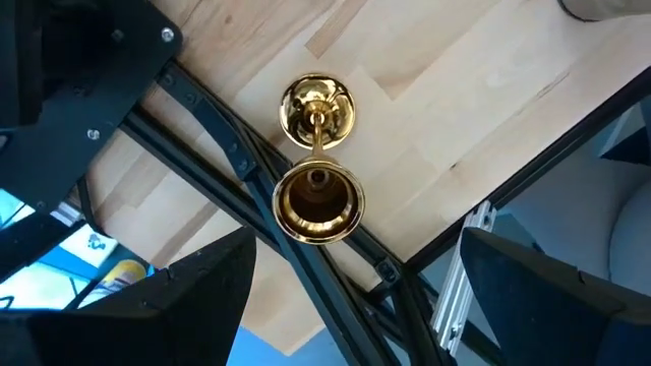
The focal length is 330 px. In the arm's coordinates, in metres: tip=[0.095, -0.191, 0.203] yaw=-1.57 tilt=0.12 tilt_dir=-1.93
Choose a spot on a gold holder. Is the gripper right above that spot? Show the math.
Gold holder: at (317, 199)
Spot straight below the gripper: (350, 223)
Error right in the picture ≈ -0.012 m
Error up in the picture ≈ 0.007 m
Picture right, in the arm's axes = (cos(yaw), sin(yaw)) = (cos(-1.57), sin(-1.57)) = (0.001, -1.000)
Picture up, in the arm's axes = (-sin(yaw), cos(yaw)) = (1.000, 0.001)
Move = error right * picture right + error up * picture up = -0.012 * (0.001, -1.000) + 0.007 * (1.000, 0.001) = (0.007, 0.012) m
New position = tip + move = (0.095, -0.191) + (0.007, 0.012) = (0.102, -0.179) m
Distance to move = sqrt(0.007^2 + 0.012^2) = 0.014 m
Lined up (within 0.02 m)? 0.014 < 0.02, so yes
